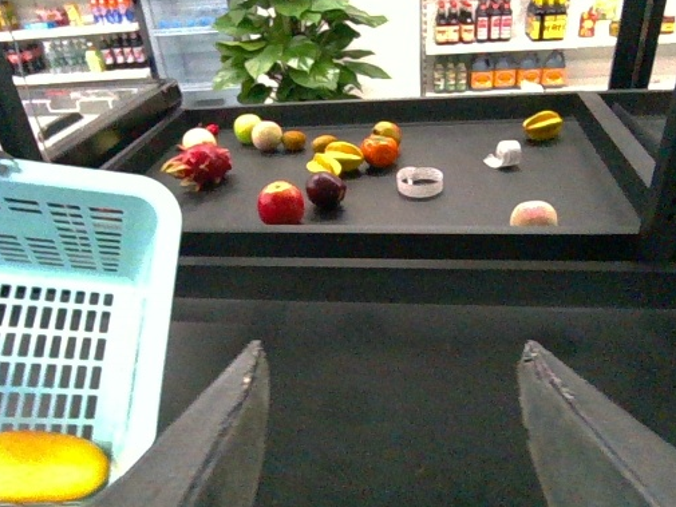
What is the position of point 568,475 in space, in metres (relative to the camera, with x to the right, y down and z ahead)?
(0.035, 0.034, 0.081)

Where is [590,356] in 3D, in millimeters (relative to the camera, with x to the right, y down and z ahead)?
(332, 135, 701)

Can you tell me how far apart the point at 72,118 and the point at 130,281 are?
3.265ft

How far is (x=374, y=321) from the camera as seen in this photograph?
79.6 centimetres

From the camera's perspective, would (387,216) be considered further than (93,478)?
Yes

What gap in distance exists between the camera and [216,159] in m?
1.244

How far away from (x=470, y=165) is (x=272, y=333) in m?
0.674

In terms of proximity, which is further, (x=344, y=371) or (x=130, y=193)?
(x=344, y=371)

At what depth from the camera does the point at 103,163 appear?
127.7 centimetres

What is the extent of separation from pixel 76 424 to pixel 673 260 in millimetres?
794

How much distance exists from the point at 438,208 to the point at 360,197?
0.564ft

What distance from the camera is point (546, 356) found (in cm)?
9.0

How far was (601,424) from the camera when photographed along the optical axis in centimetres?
7.5

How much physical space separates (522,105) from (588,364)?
3.085 feet

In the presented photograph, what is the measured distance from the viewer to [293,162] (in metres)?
1.320

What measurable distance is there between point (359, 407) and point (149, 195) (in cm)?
39.7

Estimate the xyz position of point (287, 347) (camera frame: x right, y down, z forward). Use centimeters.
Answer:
(-7.3, 13.4, 76.9)

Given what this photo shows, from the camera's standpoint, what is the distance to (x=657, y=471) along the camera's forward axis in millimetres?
67

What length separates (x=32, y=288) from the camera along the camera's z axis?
0.524 metres

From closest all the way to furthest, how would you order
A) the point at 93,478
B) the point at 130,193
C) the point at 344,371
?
the point at 130,193 → the point at 93,478 → the point at 344,371

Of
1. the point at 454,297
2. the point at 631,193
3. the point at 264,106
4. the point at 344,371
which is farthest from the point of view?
the point at 264,106

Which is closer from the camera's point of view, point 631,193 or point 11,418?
point 11,418

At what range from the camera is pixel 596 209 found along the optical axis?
101.3 centimetres
